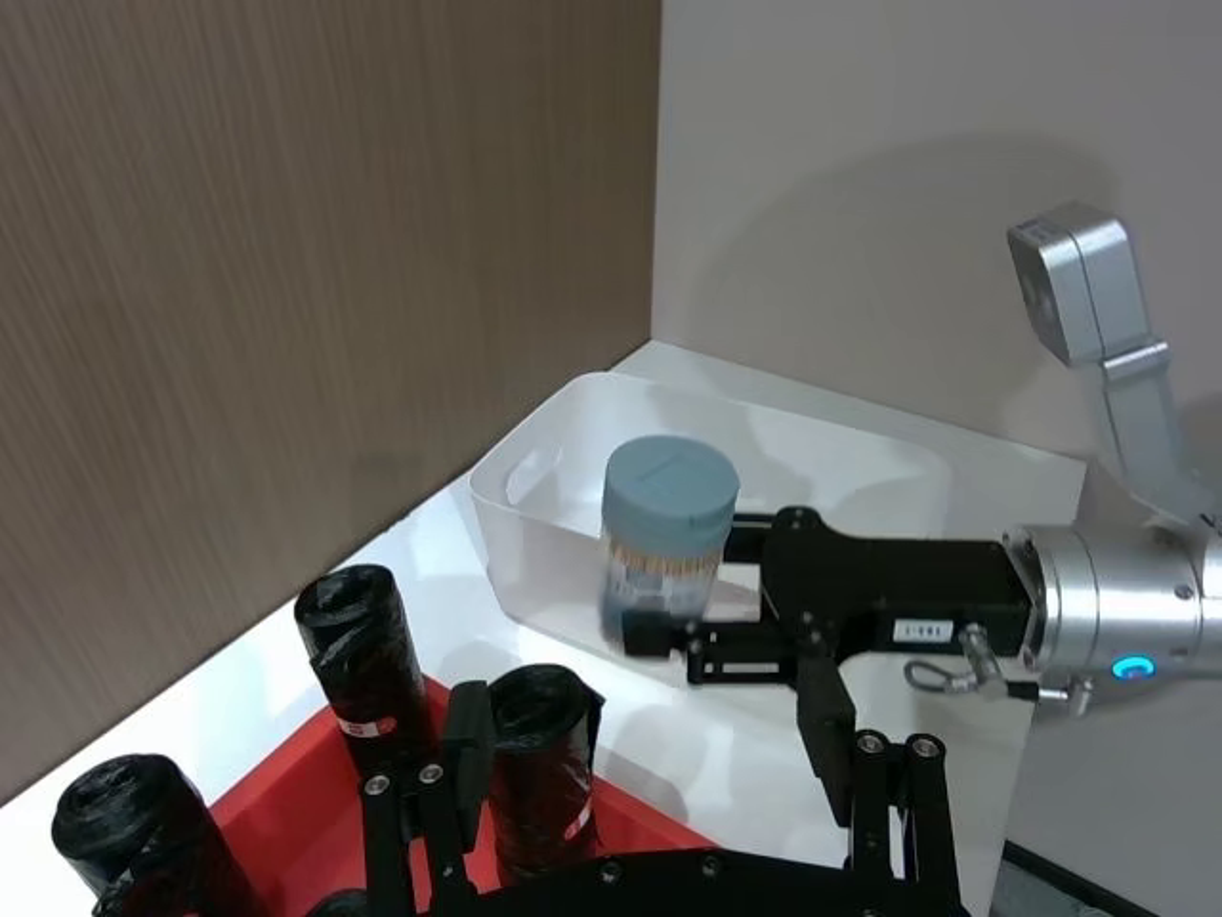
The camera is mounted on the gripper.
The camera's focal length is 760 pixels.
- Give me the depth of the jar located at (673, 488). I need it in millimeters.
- The depth is 275 millimeters.
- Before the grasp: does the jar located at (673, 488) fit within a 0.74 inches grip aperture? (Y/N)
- N
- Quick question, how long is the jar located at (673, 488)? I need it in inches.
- Roughly 2.7 inches at its longest.
